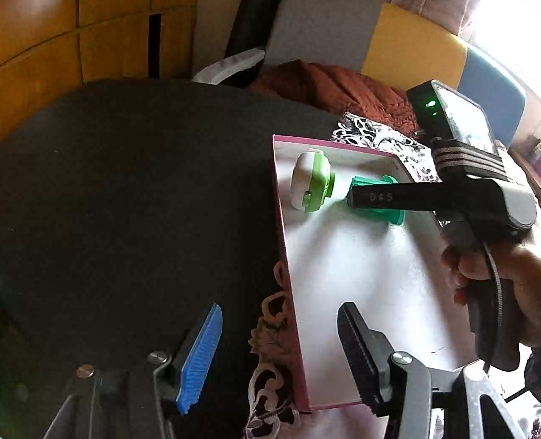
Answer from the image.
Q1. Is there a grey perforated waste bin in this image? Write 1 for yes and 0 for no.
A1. 0

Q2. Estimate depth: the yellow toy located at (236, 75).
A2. This photo doesn't show any yellow toy.

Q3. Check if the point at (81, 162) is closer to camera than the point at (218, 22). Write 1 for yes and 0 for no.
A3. 1

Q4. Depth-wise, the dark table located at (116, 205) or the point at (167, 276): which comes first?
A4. The point at (167, 276).

